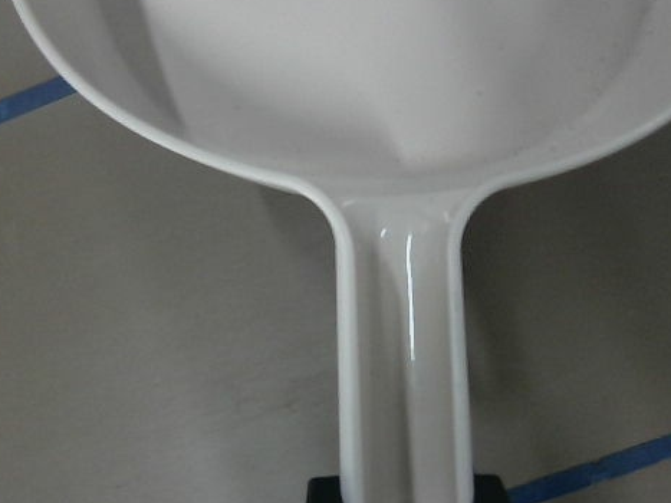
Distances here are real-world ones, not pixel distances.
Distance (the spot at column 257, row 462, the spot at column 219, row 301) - 3 inches
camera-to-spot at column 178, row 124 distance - 8 inches
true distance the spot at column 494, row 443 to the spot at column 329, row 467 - 3 inches
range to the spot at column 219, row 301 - 12 inches
